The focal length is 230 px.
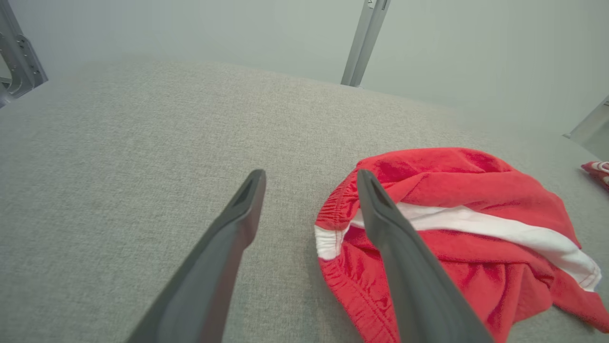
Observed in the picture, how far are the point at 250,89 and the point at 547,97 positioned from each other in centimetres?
110.0

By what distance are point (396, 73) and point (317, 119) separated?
0.58 meters

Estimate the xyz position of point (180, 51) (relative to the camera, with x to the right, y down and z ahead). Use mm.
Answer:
(-371, -339, 683)

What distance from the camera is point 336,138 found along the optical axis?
0.29 m

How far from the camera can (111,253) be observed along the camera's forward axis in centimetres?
15.6

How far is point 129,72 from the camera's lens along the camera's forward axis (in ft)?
1.07

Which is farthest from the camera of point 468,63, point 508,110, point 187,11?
point 508,110

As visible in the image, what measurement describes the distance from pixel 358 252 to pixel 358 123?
19.6 centimetres

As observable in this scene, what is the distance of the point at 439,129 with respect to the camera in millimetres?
361

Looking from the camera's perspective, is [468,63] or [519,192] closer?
[519,192]

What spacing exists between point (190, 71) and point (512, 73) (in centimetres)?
98.1

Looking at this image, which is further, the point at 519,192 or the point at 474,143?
the point at 474,143

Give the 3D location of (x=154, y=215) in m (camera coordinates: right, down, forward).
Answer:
(-0.117, 0.040, 0.179)

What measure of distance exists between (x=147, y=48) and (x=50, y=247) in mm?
722

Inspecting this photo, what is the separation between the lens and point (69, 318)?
12.9 cm

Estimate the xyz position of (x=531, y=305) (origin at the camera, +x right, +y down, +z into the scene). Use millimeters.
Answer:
(170, 106, 163)

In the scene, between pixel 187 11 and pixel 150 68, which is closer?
pixel 150 68

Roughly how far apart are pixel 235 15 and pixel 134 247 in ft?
2.17

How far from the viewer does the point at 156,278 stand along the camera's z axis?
0.499ft

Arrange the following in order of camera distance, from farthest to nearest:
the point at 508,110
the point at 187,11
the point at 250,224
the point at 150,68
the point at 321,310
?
the point at 508,110
the point at 187,11
the point at 150,68
the point at 321,310
the point at 250,224

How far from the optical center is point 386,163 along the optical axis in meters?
0.18

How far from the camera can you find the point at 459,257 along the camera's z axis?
0.552 ft

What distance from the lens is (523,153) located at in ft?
1.20
